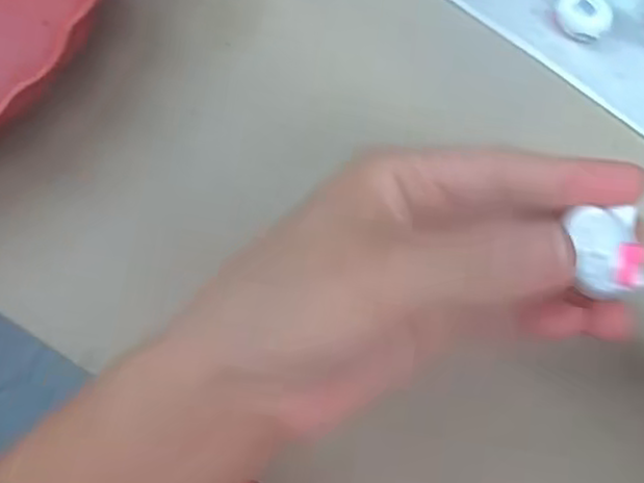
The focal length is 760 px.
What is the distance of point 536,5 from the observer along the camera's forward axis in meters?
0.325

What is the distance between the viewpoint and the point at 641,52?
0.312 metres

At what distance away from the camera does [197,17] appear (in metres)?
0.351

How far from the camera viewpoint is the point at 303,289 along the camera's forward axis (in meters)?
0.211

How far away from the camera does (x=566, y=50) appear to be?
322mm

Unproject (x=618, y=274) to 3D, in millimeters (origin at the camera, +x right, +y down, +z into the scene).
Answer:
(84, 10, 204)

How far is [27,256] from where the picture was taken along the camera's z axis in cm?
35.1

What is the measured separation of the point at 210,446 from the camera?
9.36 inches

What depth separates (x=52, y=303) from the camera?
34.7 cm

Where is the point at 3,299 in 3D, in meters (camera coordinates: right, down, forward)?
(-0.128, 0.022, 0.350)

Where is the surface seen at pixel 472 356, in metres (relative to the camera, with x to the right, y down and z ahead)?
(0.059, 0.044, 0.291)

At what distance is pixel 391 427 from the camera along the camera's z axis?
11.78 inches
